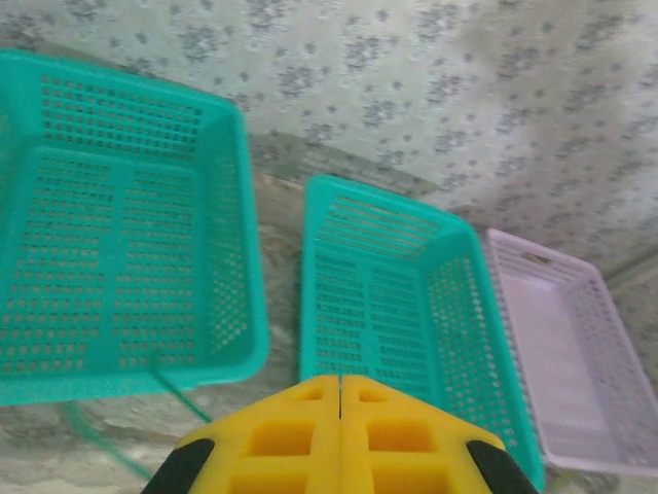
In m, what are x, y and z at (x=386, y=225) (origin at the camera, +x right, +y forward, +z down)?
(0.073, 0.567, -0.030)

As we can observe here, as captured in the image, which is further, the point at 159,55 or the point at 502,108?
the point at 502,108

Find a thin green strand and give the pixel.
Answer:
(180, 395)

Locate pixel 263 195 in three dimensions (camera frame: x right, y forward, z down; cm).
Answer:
(-10.2, 58.7, -7.6)

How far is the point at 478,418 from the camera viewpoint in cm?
46.8

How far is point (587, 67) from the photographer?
0.484m

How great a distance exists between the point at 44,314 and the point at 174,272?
12.8 cm

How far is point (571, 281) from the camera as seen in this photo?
0.737 metres

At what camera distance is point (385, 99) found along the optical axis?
51.5 cm

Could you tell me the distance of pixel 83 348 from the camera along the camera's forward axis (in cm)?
38.2

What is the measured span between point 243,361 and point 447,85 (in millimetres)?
404

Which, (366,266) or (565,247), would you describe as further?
(565,247)

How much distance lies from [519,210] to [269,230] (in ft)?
1.433

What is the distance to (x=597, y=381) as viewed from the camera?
0.654 meters

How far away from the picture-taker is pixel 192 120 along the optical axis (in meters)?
0.501

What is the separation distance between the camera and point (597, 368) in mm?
660

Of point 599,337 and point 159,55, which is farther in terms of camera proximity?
point 599,337

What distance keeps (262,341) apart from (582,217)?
0.639m
